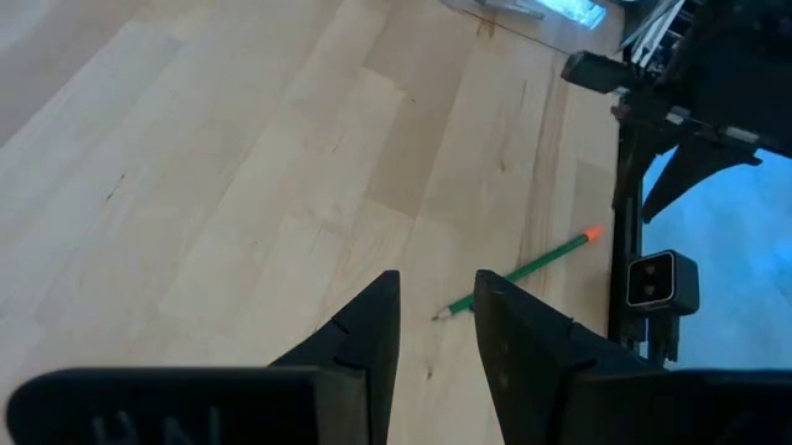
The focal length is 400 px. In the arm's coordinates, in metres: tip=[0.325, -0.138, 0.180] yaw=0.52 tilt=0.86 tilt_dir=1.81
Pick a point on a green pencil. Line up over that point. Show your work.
Green pencil: pixel (589, 235)
Going straight down, the gripper lands at: (329, 375)
Gap right in the picture: about 0.225 m
Gap up in the picture: about 0.127 m
Picture right, in the arm's axes = (cos(yaw), sin(yaw)) = (cos(0.52), sin(0.52)) = (0.868, 0.497)
Picture up, in the arm's axes = (-sin(yaw), cos(yaw)) = (-0.497, 0.868)
Move = gap right * picture right + gap up * picture up = 0.225 * (0.868, 0.497) + 0.127 * (-0.497, 0.868) = (0.132, 0.222) m
Goal = tip + move = (0.325, -0.138) + (0.132, 0.222) = (0.457, 0.084) m
Distance to move = sqrt(0.132^2 + 0.222^2) = 0.258 m
Lined up already (within 0.02 m)? 0.258 >= 0.02, so no
